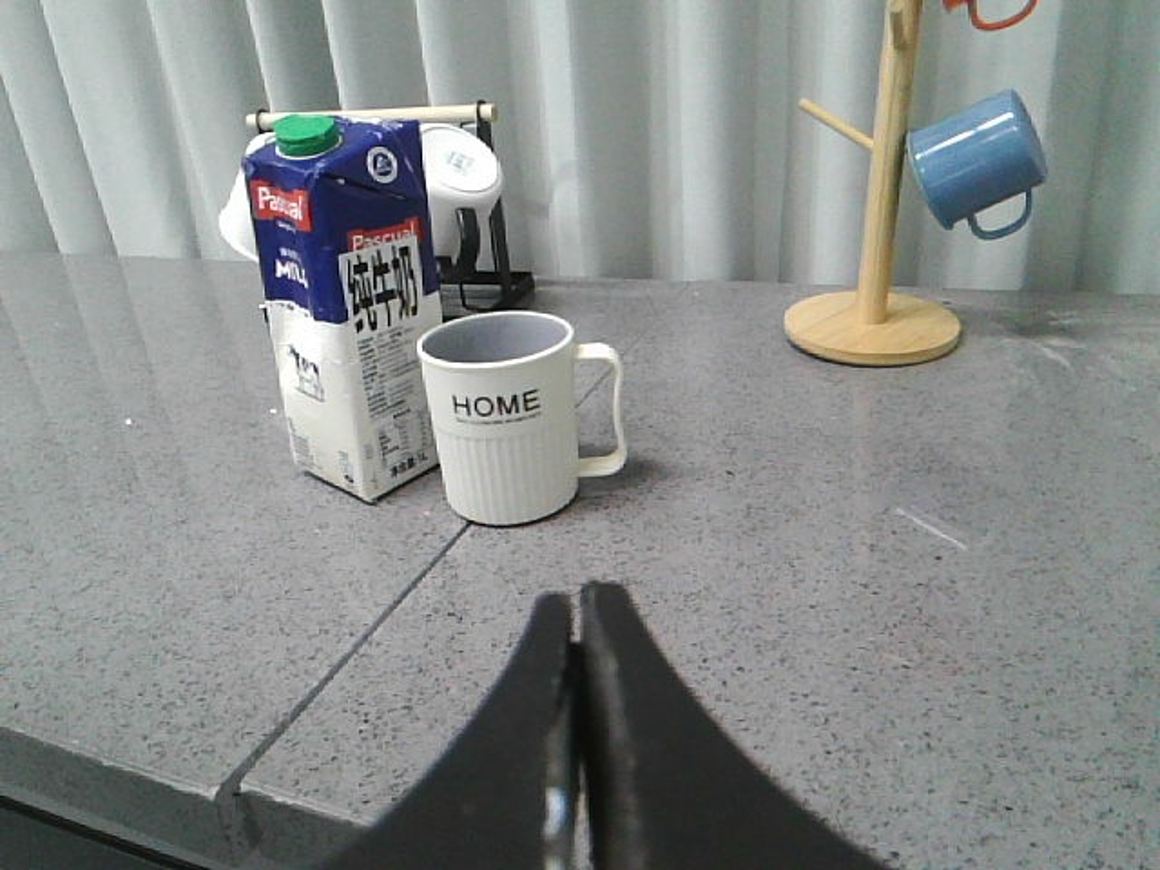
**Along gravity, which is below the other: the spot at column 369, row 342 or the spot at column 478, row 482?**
the spot at column 478, row 482

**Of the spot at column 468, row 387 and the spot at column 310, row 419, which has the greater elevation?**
the spot at column 468, row 387

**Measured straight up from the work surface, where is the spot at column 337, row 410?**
about 0.060 metres

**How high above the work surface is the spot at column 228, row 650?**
about 0.000 metres

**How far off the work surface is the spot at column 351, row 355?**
about 0.093 metres

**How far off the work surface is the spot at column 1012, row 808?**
about 0.000 metres

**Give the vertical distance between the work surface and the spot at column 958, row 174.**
about 0.128 metres

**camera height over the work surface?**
about 0.260 metres

